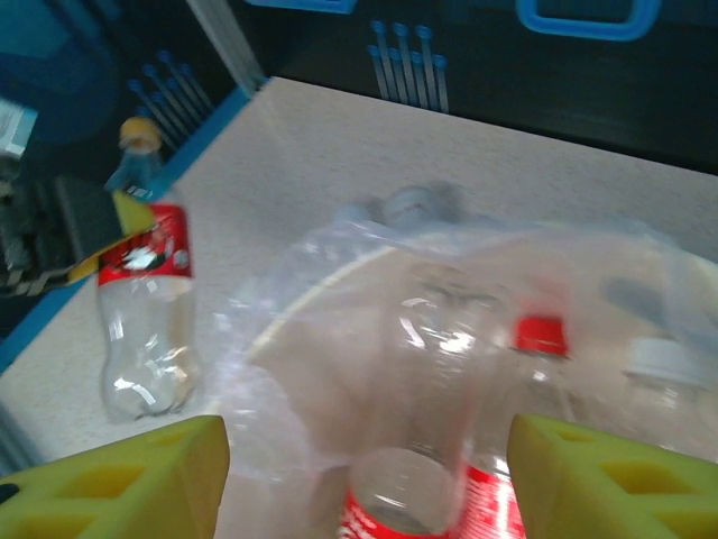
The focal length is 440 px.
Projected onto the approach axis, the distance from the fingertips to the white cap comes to 0.074 m.
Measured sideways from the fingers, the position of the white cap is 0.118 m right.
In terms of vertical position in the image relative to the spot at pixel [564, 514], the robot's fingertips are further up.
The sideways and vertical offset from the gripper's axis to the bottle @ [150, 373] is 0.164 m left and 0.146 m down.
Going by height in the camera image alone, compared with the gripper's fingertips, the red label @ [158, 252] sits higher.
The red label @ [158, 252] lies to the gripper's left.
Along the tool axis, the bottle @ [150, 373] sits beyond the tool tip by 0.200 m.
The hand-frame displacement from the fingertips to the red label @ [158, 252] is 0.162 m left, 0.065 m down and 0.248 m forward.
